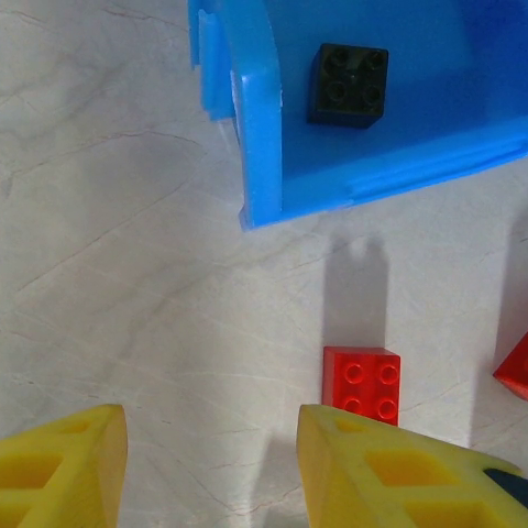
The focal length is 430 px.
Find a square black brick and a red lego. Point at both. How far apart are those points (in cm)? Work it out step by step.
Square black brick: pixel (348, 76), depth ≈ 19.9 cm
Red lego: pixel (362, 376), depth ≈ 19.7 cm
Difference in the image plane ≈ 13.9 cm
Depth difference = 19.9 - 19.7 = 0.2 cm
Distance = sqrt(difference in the image plane^2 + depth difference^2) = sqrt(13.9^2 + 0.2^2) = 13.9 cm
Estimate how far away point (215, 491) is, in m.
0.219
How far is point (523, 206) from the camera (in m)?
0.222
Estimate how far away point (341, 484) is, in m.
0.065
